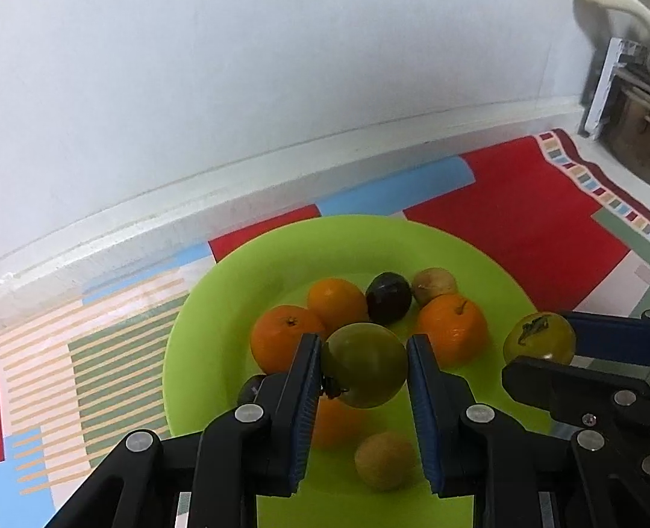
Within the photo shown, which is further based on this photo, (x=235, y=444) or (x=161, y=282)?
(x=161, y=282)

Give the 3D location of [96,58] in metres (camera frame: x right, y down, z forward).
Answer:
(-0.134, -0.113, 0.156)

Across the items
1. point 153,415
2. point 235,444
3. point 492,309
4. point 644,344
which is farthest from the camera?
point 492,309

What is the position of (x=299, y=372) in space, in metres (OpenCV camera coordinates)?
(-0.007, 0.030, 0.098)

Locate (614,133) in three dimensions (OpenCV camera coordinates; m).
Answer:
(0.405, -0.184, 0.379)

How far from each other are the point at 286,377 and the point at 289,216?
0.620ft

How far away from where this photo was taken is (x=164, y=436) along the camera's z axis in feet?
0.576

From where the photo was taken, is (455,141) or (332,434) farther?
(455,141)

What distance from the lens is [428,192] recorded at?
1.007ft

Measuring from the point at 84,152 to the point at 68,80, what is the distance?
4.8 centimetres

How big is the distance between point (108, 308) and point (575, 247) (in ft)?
1.221

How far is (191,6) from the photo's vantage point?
0.165 m

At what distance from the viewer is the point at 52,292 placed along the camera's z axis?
215 mm

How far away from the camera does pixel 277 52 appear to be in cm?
21.0

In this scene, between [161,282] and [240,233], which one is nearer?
[161,282]

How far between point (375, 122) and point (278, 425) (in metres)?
0.265

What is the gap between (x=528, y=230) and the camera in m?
0.280

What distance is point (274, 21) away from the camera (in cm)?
19.4

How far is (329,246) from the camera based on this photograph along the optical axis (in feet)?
0.831

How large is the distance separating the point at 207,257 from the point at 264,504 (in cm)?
16.7

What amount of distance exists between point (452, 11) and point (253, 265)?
25.7 centimetres

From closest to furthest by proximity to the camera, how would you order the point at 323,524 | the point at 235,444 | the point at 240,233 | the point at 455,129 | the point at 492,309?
1. the point at 235,444
2. the point at 323,524
3. the point at 492,309
4. the point at 240,233
5. the point at 455,129

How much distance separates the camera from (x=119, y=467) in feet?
0.197
